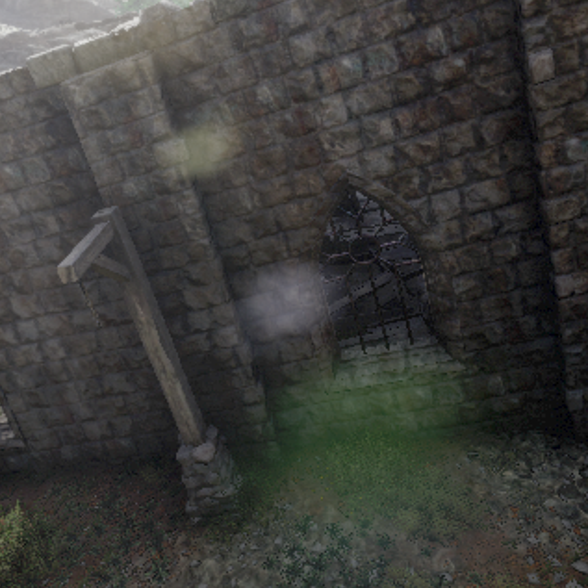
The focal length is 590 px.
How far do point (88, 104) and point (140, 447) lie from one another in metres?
5.94

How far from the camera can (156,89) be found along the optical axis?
709cm

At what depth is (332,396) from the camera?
961 centimetres

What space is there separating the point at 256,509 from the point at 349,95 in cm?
584

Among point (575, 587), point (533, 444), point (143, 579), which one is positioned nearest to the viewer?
point (575, 587)

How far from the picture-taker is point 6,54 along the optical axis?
117ft

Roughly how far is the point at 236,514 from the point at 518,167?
6.10 m

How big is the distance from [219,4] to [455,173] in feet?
12.0

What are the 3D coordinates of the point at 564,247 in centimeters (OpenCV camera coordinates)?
(337, -64, 781)

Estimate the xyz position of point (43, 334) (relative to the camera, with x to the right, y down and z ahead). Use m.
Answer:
(-4.05, 0.63, 9.40)

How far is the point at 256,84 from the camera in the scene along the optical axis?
287 inches

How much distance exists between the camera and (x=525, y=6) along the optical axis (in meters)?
6.44

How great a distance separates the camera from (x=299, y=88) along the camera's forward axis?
729cm

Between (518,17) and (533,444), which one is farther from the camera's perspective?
(533,444)

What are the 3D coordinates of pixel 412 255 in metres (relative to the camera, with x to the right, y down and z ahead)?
(2.74, -1.00, 14.30)

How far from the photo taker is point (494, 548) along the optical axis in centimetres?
795

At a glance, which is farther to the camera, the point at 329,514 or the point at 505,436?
the point at 505,436

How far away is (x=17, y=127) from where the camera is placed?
774 centimetres

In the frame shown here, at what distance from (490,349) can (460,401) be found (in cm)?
99

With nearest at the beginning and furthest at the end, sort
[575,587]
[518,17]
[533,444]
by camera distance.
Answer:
[518,17], [575,587], [533,444]

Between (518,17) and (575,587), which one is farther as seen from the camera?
(575,587)

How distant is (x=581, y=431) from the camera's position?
9152 mm

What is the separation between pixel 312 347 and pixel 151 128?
13.3ft
